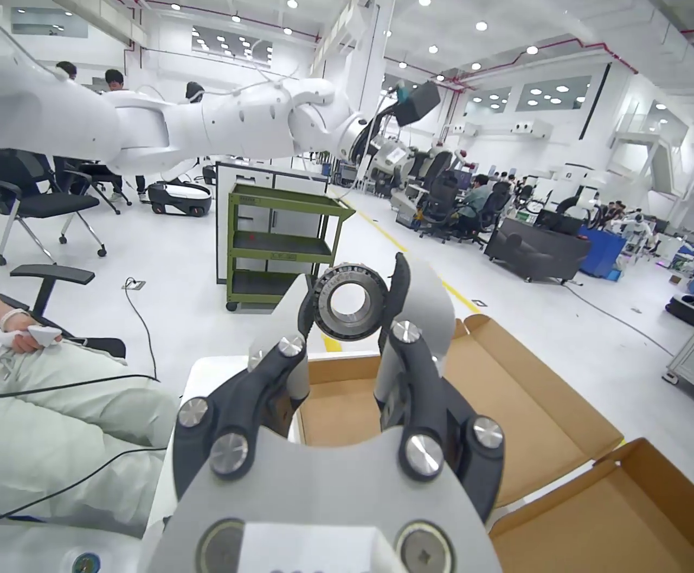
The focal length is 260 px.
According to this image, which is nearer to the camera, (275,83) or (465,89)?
(275,83)

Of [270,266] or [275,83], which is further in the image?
[270,266]

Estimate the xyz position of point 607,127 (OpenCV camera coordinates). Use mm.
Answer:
(4654, -2529, 3997)

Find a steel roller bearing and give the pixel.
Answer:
[352,311]

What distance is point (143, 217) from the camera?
286.4cm

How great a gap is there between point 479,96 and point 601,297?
5538 millimetres

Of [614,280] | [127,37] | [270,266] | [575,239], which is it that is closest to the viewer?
[270,266]

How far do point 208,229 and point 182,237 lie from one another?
35.2 cm

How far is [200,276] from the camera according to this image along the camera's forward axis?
2027mm

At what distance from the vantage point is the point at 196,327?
59.79 inches

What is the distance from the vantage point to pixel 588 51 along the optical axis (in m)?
3.80

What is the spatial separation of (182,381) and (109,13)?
7192mm

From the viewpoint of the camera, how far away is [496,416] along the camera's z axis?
43.9cm

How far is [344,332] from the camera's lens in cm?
12.3

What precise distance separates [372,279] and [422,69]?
7.87 m

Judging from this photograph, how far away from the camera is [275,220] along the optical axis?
5.893 ft

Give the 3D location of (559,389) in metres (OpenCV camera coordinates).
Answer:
(0.393, 0.205, 0.431)

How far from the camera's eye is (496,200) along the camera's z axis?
3718mm
